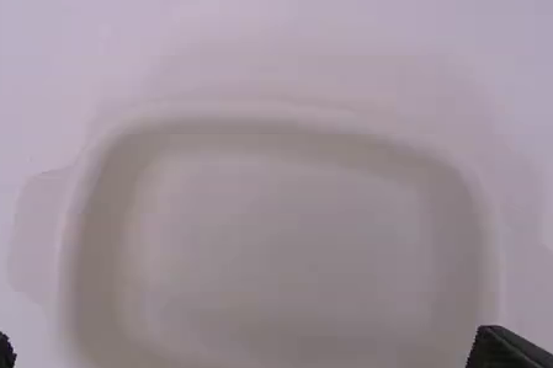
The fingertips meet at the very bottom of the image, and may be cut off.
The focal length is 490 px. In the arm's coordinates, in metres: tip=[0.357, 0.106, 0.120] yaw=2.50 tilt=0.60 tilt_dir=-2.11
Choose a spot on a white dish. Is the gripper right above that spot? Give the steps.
White dish: pixel (276, 249)
Where the gripper would land: (265, 290)
Gap right in the image: about 0.006 m
Gap up in the image: about 0.021 m
Image right, in the arm's axes = (cos(yaw), sin(yaw)) = (cos(2.50), sin(2.50)) = (-0.801, 0.598)
Image up, in the arm's axes = (-sin(yaw), cos(yaw)) = (-0.598, -0.801)
Move = gap right * image right + gap up * image up = 0.006 * (-0.801, 0.598) + 0.021 * (-0.598, -0.801) = (-0.017, -0.013) m
New position = tip + move = (0.357, 0.106) + (-0.017, -0.013) = (0.340, 0.093) m
Distance to move = sqrt((-0.017)^2 + (-0.013)^2) = 0.021 m
Lined up (within 0.02 m)? 0.021 >= 0.02, so no
